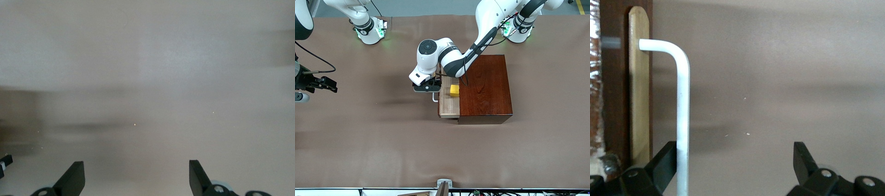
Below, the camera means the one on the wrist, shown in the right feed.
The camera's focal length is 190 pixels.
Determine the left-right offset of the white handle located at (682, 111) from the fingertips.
3.4 cm to the left.

